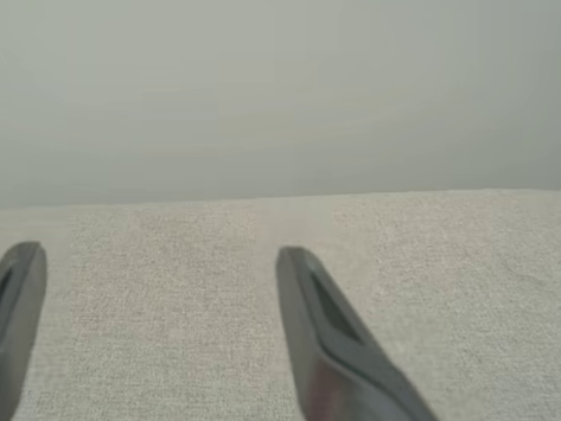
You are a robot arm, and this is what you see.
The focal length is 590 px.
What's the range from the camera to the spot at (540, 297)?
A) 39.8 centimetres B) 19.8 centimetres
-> A
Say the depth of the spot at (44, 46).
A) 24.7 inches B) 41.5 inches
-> A
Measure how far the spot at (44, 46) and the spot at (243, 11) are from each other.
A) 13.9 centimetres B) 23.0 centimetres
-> B
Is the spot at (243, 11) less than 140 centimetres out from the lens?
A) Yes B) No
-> A
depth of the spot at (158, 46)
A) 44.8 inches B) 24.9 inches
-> B
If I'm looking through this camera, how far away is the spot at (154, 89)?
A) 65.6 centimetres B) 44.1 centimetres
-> A
